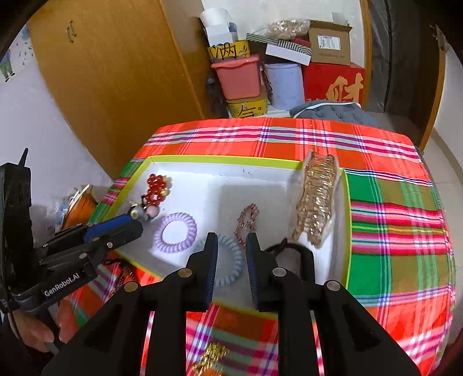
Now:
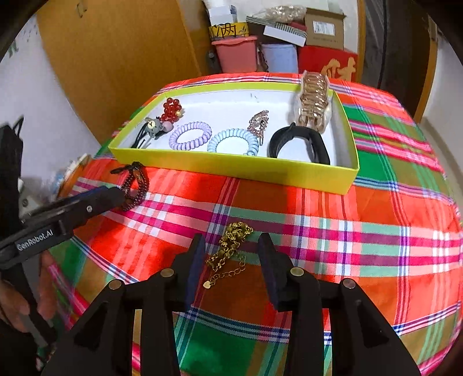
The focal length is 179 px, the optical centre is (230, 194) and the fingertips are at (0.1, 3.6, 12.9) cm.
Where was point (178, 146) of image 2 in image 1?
[162, 247]
